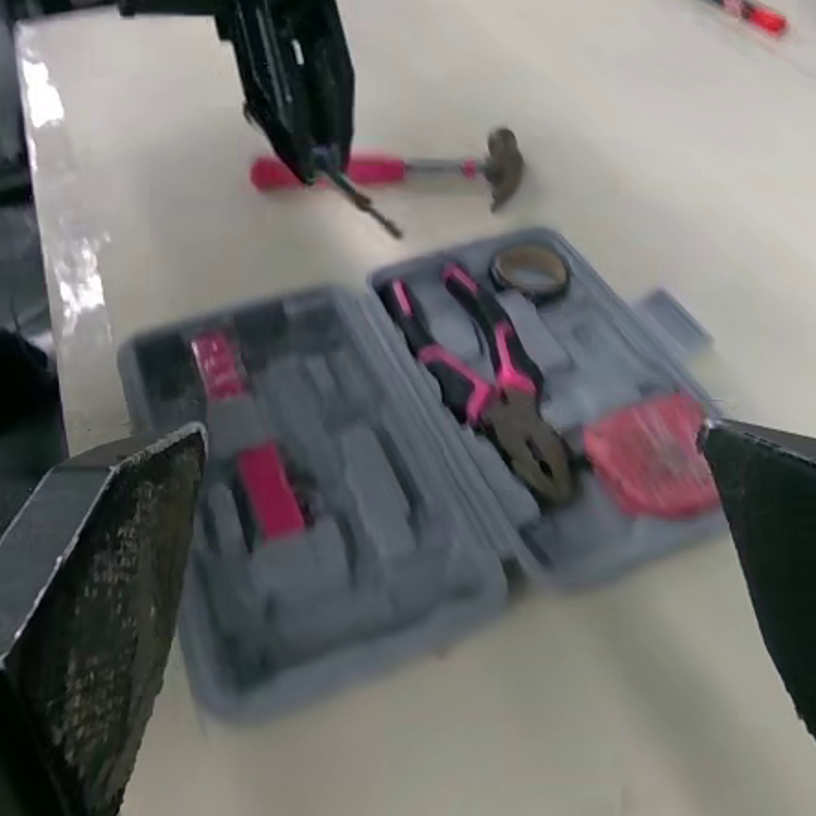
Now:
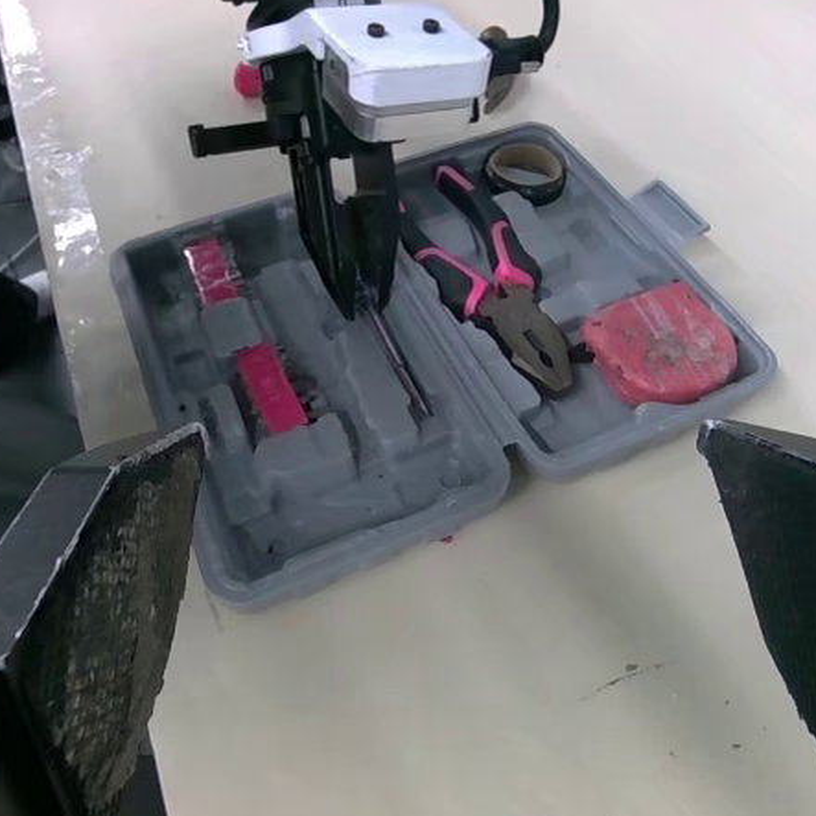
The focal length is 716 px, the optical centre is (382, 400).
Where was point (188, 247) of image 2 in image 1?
[196, 340]
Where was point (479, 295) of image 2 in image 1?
[481, 399]
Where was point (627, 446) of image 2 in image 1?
[626, 563]
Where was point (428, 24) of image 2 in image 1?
moved
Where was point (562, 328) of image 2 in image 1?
[563, 436]
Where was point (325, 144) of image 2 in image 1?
moved
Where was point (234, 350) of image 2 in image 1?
[236, 450]
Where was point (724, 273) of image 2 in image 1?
[725, 382]
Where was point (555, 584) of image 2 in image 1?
[551, 706]
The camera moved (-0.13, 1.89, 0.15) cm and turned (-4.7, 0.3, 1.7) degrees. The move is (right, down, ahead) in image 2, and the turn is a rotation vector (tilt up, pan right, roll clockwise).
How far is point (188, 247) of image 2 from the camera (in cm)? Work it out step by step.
Match in image 1: (196, 340)
Lens distortion: small
Corrected for the turn = (196, 340) rotated by (4.7, -0.3, -1.7) degrees = (188, 286)
Disparity in y = 286 - 247 = 39 px
Pixels from centre = 286 - 400 = -114 px
Depth = (focal length · move down - pixels from centre · move ahead) / disparity = (716 · 1.89 - (-114) · 0.15) / 39 = (1353.24 - (-17.1)) / 39 = 1370.34 / 39 = 35.1 cm
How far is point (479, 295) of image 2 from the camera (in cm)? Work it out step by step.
Match in image 1: (481, 399)
Lens distortion: small
Corrected for the turn = (481, 399) rotated by (4.7, -0.3, -1.7) degrees = (477, 337)
Disparity in y = 337 - 295 = 42 px
Pixels from centre = 337 - 400 = -63 px
Depth = (focal length · move down - pixels from centre · move ahead) / disparity = (716 · 1.89 - (-63) · 0.15) / 42 = (1353.24 - (-9.45)) / 42 = 1362.69 / 42 = 32.4 cm
